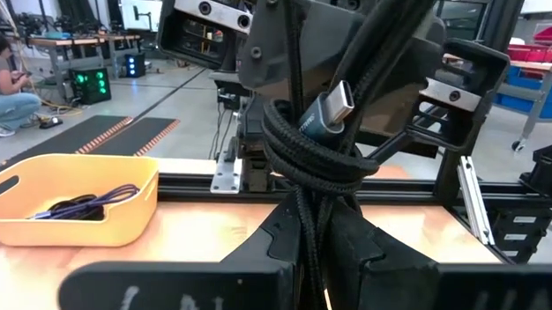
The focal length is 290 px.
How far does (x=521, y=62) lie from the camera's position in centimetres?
310.2

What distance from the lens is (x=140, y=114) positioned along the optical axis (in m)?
3.74

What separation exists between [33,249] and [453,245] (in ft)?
1.96

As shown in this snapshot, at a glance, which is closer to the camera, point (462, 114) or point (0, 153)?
point (462, 114)

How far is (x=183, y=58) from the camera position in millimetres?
165

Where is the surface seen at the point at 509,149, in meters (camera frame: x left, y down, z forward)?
(-2.699, -0.066, 3.229)

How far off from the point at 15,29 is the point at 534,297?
15.777ft

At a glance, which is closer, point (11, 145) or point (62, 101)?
point (11, 145)

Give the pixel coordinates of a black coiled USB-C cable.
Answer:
(322, 147)

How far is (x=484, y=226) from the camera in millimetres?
459

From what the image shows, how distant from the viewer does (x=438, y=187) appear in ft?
1.76

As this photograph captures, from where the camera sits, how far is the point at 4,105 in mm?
2789

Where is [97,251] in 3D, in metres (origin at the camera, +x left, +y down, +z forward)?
(0.238, 0.129, 0.380)

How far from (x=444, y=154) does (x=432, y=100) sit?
422 mm

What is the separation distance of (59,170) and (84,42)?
4809mm

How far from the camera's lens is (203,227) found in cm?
44.0

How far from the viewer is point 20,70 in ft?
10.63

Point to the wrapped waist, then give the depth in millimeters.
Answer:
(315, 164), 79 millimeters

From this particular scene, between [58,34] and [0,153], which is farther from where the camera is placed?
[58,34]
